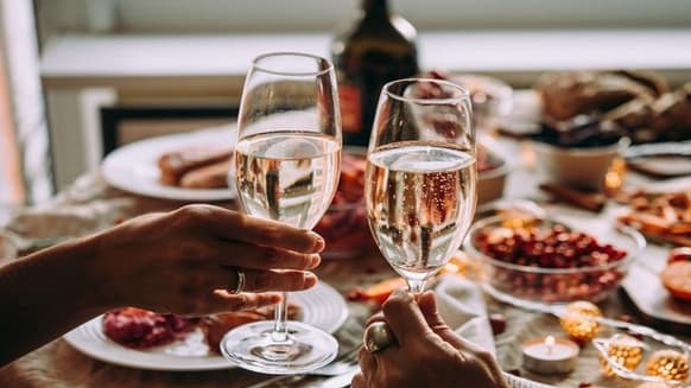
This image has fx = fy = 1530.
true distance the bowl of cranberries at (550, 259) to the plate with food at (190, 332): 33 centimetres
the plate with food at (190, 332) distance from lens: 128 centimetres
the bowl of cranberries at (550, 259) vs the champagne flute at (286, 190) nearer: the champagne flute
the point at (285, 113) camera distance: 116 centimetres
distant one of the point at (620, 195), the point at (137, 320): the point at (620, 195)
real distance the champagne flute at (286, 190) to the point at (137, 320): 21 centimetres
